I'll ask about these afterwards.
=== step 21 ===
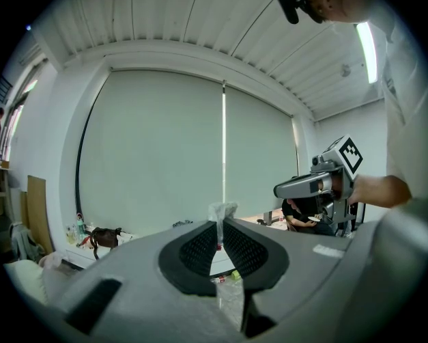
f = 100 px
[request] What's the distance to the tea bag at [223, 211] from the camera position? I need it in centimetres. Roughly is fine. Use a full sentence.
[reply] The tea bag at [223, 211] has a depth from the camera of 11 centimeters.
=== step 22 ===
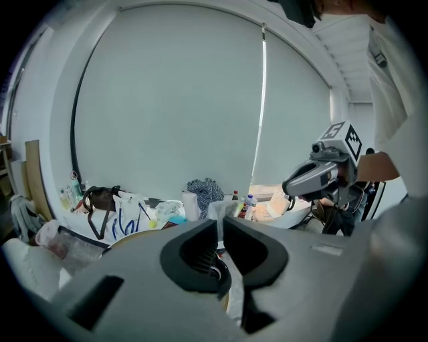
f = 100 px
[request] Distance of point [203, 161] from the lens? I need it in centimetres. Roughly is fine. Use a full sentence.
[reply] Seen from the camera, point [203, 161] lies at a depth of 74 centimeters.
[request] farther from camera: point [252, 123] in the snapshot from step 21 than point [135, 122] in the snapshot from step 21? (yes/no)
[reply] Yes
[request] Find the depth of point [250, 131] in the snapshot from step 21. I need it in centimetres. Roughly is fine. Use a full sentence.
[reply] Seen from the camera, point [250, 131] in the snapshot from step 21 lies at a depth of 139 centimeters.
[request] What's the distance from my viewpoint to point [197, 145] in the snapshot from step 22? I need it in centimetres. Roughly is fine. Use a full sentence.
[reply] Point [197, 145] in the snapshot from step 22 sits 71 centimeters from the camera.
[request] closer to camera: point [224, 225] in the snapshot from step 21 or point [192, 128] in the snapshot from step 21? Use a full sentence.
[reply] The nearer to the camera, of point [224, 225] in the snapshot from step 21 and point [192, 128] in the snapshot from step 21, is point [224, 225] in the snapshot from step 21.
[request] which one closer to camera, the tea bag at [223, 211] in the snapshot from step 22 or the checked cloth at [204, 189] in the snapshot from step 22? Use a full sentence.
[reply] Of the tea bag at [223, 211] in the snapshot from step 22 and the checked cloth at [204, 189] in the snapshot from step 22, the one in front from the camera's view is the tea bag.
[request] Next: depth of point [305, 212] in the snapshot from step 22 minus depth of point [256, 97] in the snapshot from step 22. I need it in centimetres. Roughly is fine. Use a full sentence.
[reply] Point [305, 212] in the snapshot from step 22 is more remote from the camera than point [256, 97] in the snapshot from step 22 by 33 centimeters.
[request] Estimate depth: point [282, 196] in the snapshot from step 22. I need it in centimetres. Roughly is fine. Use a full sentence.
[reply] Point [282, 196] in the snapshot from step 22 appears at a camera distance of 98 centimeters.
